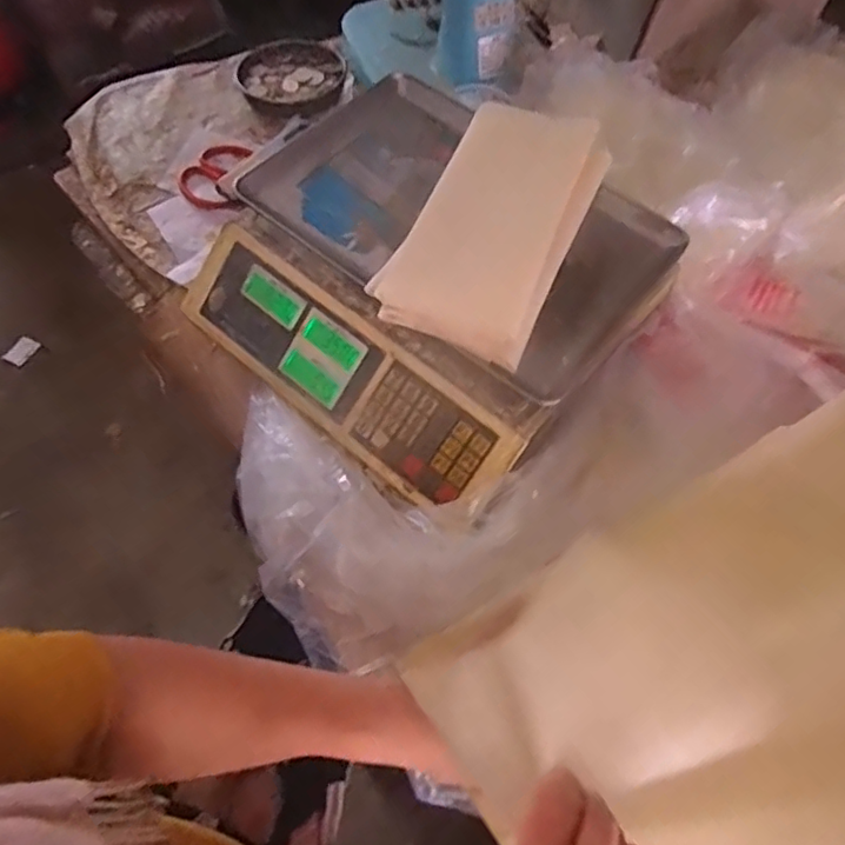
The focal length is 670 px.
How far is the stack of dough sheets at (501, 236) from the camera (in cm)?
54.2
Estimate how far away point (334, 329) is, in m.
0.538
